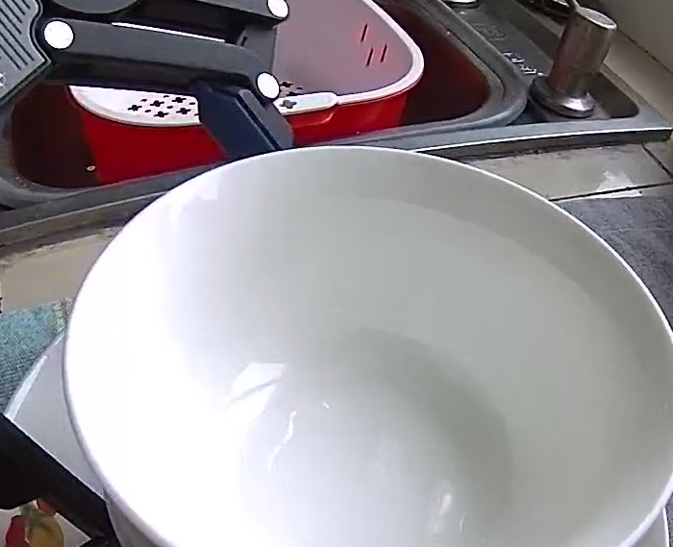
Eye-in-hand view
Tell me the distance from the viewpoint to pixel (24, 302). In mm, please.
about 265 mm

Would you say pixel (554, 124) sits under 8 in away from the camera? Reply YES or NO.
NO

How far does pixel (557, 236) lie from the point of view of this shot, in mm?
about 136 mm

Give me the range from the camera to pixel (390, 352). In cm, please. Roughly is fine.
about 15 cm

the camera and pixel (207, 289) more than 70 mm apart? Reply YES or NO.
YES

